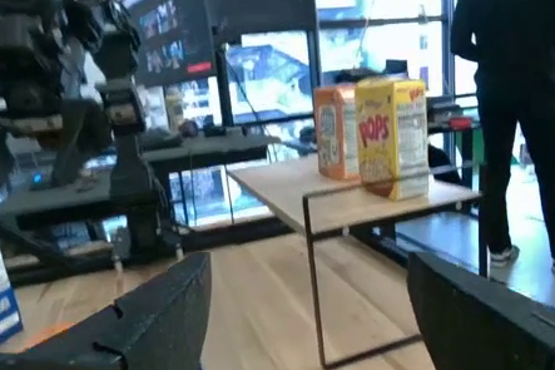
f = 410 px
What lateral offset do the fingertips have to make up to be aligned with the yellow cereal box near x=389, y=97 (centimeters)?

10.2 centimeters right

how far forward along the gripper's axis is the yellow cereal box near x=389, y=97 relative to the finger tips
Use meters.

0.329 meters

